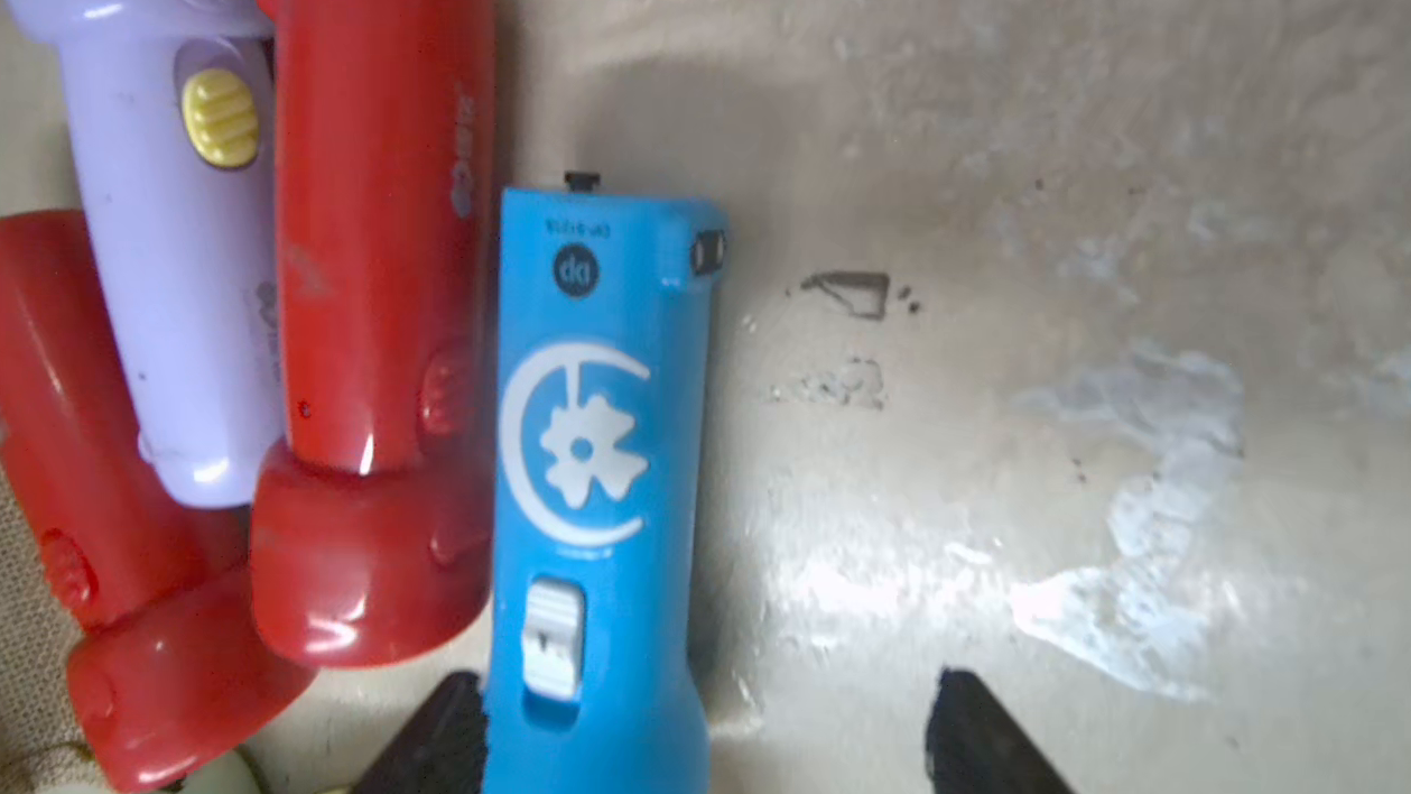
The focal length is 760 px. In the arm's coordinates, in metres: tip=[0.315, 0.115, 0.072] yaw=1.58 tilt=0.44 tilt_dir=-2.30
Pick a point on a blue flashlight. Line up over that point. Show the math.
Blue flashlight: at (597, 470)
Going straight down, the gripper lands at: (811, 525)
Error right in the image ~ -0.029 m
Error up in the image ~ 0.019 m
Image right, in the arm's axes = (cos(yaw), sin(yaw)) = (cos(1.58), sin(1.58)) = (-0.009, 1.000)
Image up, in the arm's axes = (-sin(yaw), cos(yaw)) = (-1.000, -0.009)
Move = error right * image right + error up * image up = -0.029 * (-0.009, 1.000) + 0.019 * (-1.000, -0.009) = (-0.019, -0.029) m
Target = tip + move = (0.315, 0.115) + (-0.019, -0.029) = (0.296, 0.086) m
Length of the move = sqrt((-0.019)**2 + (-0.029)**2) = 0.035 m
Lined up already (within 0.02 m)? 0.035 >= 0.02, so no
